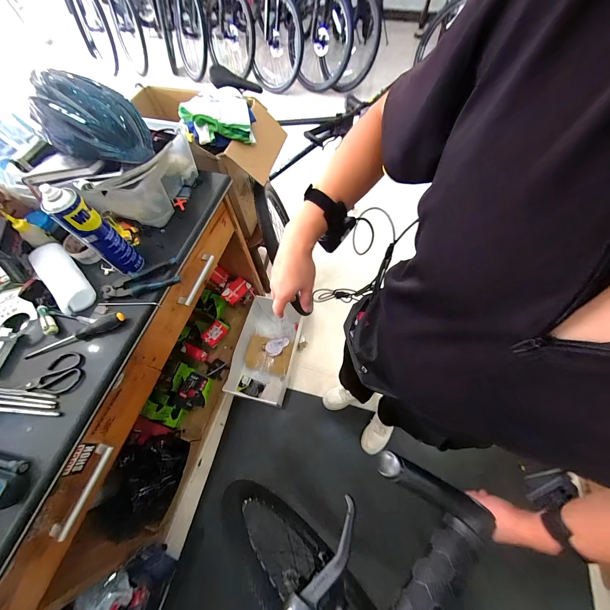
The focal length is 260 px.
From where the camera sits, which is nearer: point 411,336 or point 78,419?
point 411,336

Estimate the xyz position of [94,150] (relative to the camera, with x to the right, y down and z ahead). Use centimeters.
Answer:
(-47.6, -34.9, 59.3)

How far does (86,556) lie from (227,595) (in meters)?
0.531

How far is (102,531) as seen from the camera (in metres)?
0.873

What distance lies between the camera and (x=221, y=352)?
1.340 meters

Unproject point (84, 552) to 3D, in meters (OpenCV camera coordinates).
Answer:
(-0.701, 0.787, 0.834)

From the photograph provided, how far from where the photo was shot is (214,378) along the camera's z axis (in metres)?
1.284

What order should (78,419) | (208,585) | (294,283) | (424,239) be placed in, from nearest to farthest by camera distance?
(424,239)
(294,283)
(78,419)
(208,585)

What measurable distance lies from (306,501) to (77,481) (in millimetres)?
924

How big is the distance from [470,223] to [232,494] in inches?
37.25

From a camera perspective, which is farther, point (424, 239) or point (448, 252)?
point (424, 239)

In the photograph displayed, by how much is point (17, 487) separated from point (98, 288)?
16.22 inches

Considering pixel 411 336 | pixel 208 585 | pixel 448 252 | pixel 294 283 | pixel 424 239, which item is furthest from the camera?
pixel 208 585

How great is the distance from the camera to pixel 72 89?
22.17 inches

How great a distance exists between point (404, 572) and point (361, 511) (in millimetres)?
230

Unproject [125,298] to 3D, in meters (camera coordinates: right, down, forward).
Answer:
(-0.435, -0.015, 0.634)

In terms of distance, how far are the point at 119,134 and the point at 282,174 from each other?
46.60 inches

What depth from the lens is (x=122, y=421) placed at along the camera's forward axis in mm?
675

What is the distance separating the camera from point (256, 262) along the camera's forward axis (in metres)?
1.371

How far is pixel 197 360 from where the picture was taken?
1.295 m

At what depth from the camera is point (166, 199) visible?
734mm

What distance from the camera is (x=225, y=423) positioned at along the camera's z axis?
4.304ft

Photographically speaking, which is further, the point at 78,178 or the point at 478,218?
the point at 78,178
